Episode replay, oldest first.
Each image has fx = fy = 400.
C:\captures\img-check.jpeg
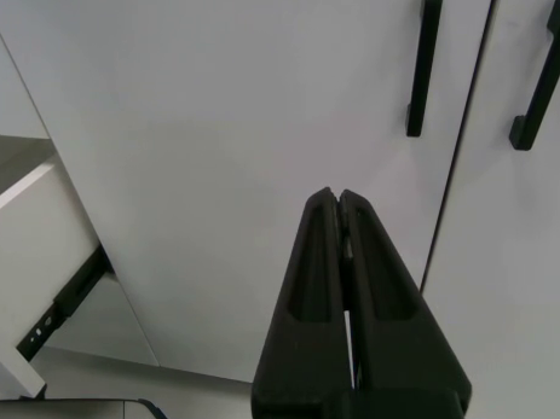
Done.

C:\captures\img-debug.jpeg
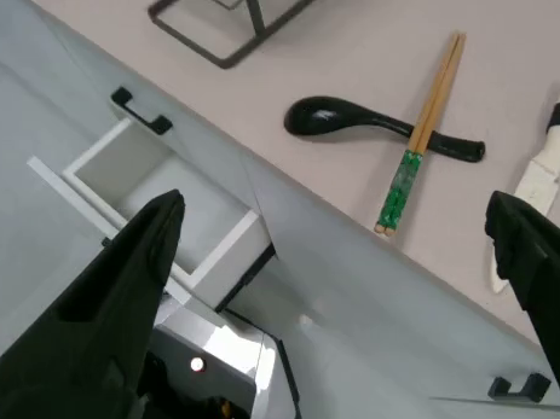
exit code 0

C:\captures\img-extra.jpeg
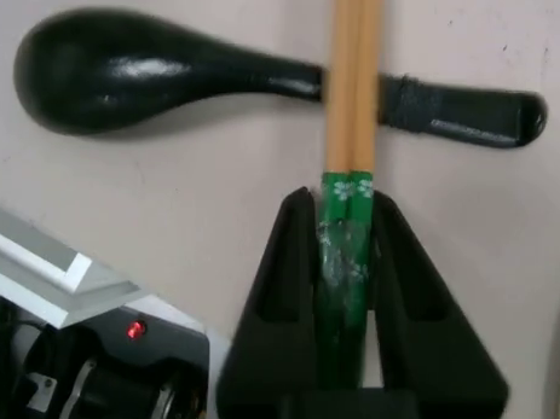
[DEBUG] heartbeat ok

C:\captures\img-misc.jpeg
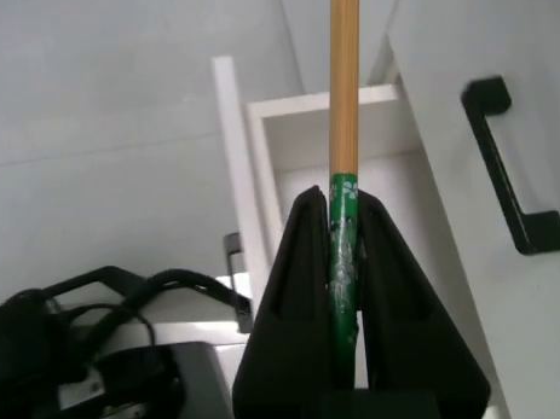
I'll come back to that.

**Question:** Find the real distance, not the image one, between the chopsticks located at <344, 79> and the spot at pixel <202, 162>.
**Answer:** Best guess: 81.4 cm.

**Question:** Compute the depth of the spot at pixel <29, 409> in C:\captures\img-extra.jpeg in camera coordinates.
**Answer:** The depth is 72.8 cm.

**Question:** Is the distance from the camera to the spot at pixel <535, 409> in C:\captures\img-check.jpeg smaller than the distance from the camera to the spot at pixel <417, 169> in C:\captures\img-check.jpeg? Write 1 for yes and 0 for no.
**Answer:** 0

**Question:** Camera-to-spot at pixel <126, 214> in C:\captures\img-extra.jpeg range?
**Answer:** Close to 12.7 cm.

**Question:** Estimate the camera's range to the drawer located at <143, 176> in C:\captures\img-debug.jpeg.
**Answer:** It's about 83.2 cm away.

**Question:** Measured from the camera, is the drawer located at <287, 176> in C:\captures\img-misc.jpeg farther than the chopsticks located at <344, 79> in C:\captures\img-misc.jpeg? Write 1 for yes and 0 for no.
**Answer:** 1

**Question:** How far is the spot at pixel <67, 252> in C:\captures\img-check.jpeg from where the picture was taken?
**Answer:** The depth is 49.5 cm.

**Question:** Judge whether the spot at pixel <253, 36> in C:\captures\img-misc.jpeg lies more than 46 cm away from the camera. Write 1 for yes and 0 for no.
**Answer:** 1

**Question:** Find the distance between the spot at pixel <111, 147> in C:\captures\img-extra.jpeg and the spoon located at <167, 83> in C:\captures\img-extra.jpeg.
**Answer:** Roughly 3.3 cm in a straight line.

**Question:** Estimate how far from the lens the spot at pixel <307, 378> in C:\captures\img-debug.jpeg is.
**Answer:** That's 97.5 cm.

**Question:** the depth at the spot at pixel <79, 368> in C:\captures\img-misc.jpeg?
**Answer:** Roughly 58.4 cm from the viewpoint.

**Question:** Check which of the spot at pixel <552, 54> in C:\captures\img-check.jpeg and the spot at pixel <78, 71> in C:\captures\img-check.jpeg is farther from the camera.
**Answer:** The farther one is the spot at pixel <78, 71> in C:\captures\img-check.jpeg.

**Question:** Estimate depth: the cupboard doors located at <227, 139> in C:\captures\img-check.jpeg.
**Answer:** I'd estimate 38.1 cm.

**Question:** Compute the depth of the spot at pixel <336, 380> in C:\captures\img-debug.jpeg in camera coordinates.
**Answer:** 96.0 cm or so.

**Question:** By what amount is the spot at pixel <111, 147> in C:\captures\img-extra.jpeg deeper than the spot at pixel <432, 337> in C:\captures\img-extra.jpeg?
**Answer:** 5.4 cm.

